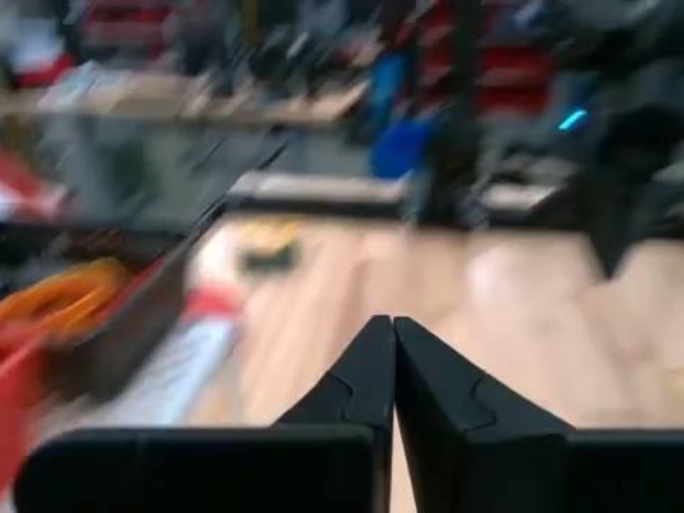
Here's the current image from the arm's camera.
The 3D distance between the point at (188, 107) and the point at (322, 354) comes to 1813 mm.
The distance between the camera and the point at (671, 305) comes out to 522 mm.
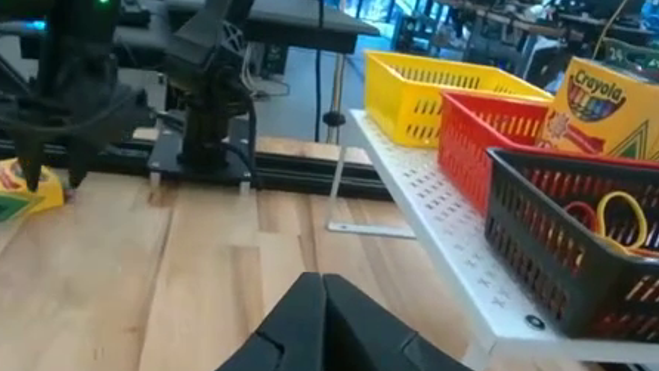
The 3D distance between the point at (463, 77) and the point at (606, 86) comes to 191 mm.
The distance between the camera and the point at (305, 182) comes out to 606 mm.
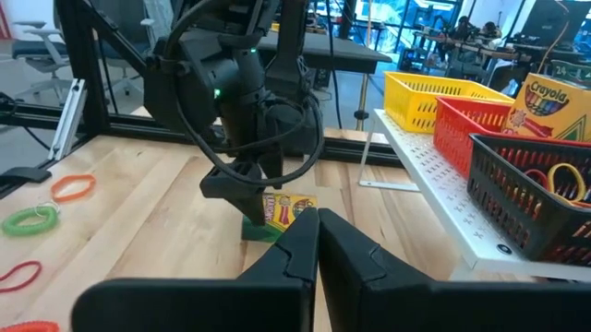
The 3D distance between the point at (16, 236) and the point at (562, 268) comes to 520 mm.
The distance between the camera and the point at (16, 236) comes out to 342 mm.
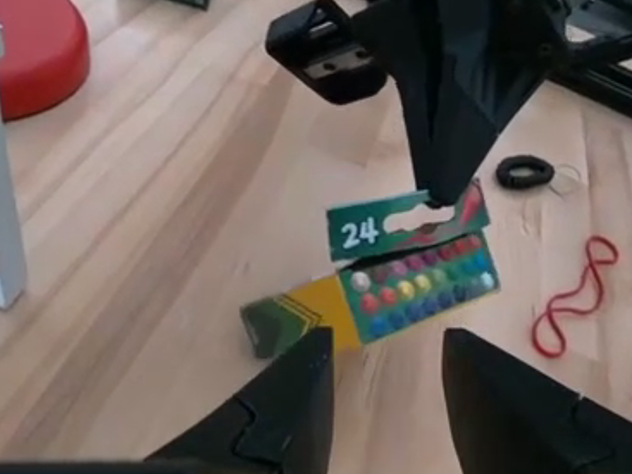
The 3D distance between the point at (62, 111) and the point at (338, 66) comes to 184 mm.
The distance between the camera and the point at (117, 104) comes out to 370 mm.
